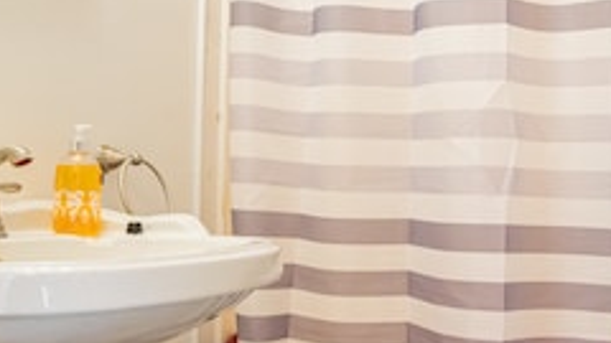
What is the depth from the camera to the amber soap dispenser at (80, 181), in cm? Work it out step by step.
Edge pixels: (78, 125), (77, 236)
Actual size parallel to the image plane ≈ 17.6 cm
Apparent size = √((78 - 77)² + (236 - 125)²) = 111 px
Focal length ≈ 680 px
Depth = focal length · actual size / apparent size = 680 · 17.6 / 111 = 107.8 cm
